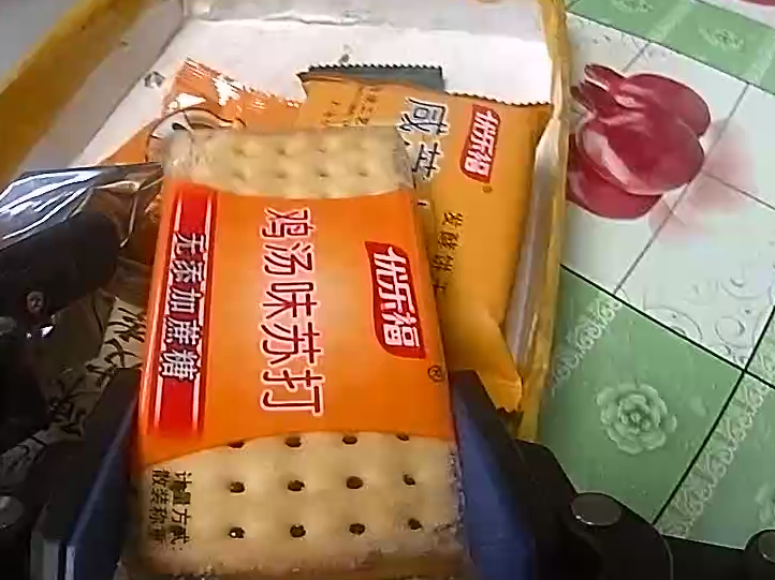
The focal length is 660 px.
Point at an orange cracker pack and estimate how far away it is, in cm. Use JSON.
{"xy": [293, 426], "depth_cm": 10.3}
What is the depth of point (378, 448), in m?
0.101
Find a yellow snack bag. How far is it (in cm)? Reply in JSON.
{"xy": [472, 150], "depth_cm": 16.5}
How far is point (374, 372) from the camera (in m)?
0.110
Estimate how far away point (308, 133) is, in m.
0.150
